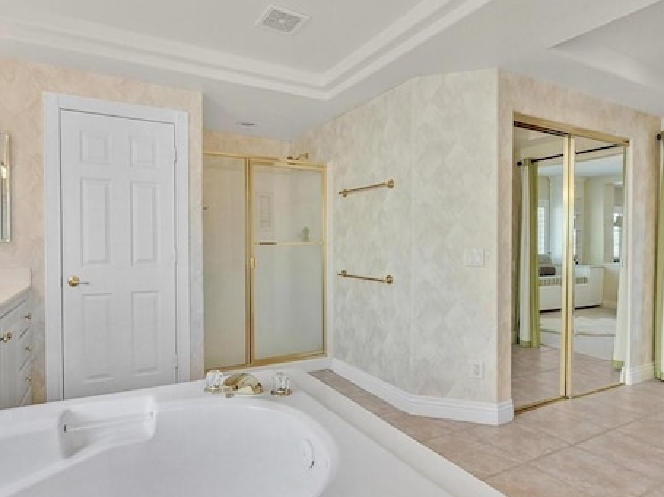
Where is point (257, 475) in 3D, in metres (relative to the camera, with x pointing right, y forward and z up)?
(-0.29, 1.48, -0.86)

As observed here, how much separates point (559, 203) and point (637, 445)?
5.60 feet

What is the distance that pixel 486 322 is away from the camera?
264cm

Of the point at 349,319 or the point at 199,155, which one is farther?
the point at 349,319

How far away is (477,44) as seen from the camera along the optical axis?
2286 mm

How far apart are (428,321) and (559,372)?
1.33m

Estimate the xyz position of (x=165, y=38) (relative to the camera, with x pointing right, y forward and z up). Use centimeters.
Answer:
(-103, 240, 129)

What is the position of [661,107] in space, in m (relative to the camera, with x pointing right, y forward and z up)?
(2.64, 3.49, 1.14)

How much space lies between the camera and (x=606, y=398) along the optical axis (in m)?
3.19

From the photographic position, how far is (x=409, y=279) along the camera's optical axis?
289 cm

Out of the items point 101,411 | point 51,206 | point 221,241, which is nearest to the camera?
point 101,411

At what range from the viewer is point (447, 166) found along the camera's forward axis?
273 cm

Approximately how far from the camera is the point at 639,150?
3.60 m

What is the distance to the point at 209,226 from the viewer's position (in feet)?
11.4

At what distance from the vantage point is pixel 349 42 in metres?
2.54

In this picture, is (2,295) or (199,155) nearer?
(2,295)

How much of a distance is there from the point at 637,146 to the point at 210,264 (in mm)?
3735

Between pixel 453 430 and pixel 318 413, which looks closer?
pixel 318 413

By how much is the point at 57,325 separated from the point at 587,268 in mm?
3965

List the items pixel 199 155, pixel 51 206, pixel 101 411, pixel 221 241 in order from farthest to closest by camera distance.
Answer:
pixel 221 241, pixel 199 155, pixel 51 206, pixel 101 411

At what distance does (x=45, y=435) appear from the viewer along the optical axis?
1248 millimetres

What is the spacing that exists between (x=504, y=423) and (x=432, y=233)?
51.5 inches

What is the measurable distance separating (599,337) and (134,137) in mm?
4221
